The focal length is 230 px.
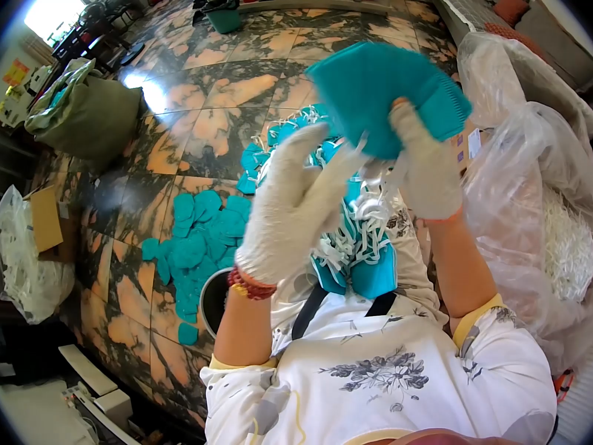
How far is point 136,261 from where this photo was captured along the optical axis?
37.64 inches

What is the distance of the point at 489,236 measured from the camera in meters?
0.37

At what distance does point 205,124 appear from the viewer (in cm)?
102.2

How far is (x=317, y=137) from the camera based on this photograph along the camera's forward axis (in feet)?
0.64

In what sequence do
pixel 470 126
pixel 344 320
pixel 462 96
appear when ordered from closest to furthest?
pixel 462 96, pixel 344 320, pixel 470 126

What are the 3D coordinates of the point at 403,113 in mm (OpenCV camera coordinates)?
(90, -95, 164)

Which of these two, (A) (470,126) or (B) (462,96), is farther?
(A) (470,126)

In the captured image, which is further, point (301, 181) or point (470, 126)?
point (470, 126)

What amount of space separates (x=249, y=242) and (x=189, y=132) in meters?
1.09

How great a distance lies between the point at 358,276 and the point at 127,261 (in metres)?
1.18

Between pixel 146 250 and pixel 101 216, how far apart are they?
0.57 metres

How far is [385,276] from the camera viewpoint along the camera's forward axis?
33.5 cm

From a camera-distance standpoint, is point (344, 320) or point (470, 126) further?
point (470, 126)

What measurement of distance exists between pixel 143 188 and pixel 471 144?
1.54 metres

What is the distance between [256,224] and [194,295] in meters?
0.81

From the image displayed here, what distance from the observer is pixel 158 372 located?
0.82 m

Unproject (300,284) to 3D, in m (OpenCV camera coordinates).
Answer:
(0.007, 0.120, 0.431)

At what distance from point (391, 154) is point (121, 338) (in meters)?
1.46

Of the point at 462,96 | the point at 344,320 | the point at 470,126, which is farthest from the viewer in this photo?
the point at 470,126

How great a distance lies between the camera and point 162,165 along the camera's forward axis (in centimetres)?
102.3

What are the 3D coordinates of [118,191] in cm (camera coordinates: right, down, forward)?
(-106.1, -19.7, 104.4)

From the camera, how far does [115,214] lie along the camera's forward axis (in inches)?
41.13

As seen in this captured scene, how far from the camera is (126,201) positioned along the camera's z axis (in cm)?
105.4
